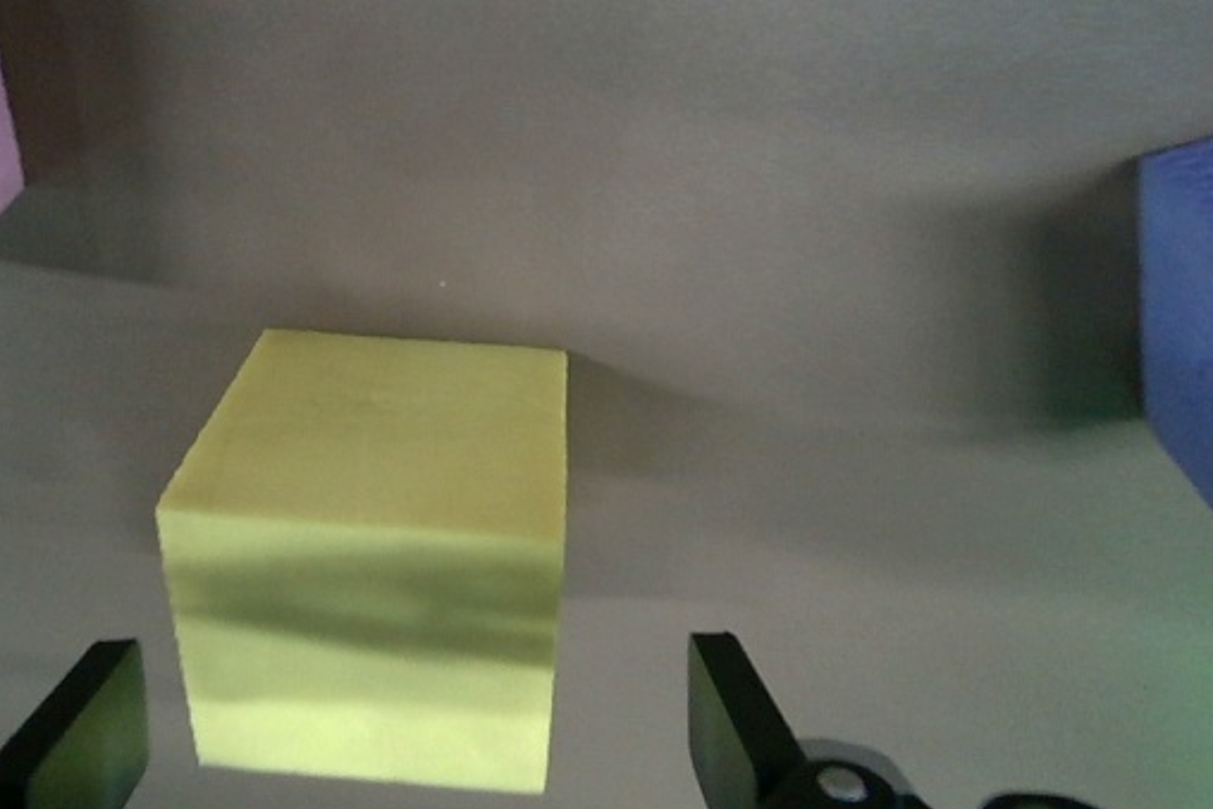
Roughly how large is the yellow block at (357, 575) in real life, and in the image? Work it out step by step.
Real size ≈ 8.1 cm
Endpoints: (343, 777), (375, 336)
Size in the image = √((375 - 343)² + (777 - 336)²) = 442 px
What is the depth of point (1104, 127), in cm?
14.9
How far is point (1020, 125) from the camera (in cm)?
15.1
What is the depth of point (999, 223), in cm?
16.0
